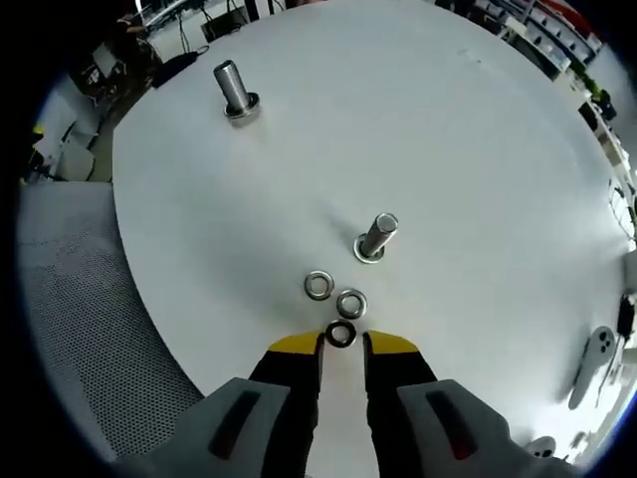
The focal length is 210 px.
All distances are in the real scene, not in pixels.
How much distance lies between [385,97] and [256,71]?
16.5 centimetres

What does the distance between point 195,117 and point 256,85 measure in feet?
0.26

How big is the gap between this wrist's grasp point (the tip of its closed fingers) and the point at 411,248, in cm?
6.4

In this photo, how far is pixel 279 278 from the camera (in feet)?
0.43

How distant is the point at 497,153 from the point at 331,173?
0.566 feet

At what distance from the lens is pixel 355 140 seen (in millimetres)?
154

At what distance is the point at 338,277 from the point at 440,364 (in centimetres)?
9.7

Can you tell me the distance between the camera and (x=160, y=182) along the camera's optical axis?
6.00 inches

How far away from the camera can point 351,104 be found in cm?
16.4

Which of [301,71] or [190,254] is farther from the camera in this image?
[301,71]

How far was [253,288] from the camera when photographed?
129 millimetres

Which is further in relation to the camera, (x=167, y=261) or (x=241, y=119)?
(x=241, y=119)

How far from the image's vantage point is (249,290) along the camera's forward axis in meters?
0.13

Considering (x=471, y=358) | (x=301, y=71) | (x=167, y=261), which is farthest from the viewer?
(x=301, y=71)

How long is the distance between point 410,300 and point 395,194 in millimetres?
73

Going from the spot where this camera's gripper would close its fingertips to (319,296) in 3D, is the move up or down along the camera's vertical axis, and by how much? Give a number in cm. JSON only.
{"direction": "up", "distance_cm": 2.1}

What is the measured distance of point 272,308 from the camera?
0.414 ft

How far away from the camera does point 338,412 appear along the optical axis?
0.357ft

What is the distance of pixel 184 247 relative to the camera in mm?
137

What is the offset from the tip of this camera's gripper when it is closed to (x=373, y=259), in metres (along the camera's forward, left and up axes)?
(0.003, -0.014, 0.043)

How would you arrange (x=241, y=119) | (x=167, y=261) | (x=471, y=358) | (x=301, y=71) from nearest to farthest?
(x=471, y=358)
(x=167, y=261)
(x=241, y=119)
(x=301, y=71)

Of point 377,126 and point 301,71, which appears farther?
point 301,71

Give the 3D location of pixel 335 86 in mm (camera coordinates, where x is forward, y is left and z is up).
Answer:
(172, -2, 156)

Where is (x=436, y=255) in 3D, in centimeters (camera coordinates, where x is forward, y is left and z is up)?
(13.2, -7.0, -1.0)

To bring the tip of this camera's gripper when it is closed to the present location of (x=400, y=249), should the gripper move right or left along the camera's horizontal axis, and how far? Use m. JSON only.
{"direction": "right", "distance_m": 0.032}

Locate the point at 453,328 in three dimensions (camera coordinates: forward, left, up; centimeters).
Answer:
(12.0, -8.3, -6.1)
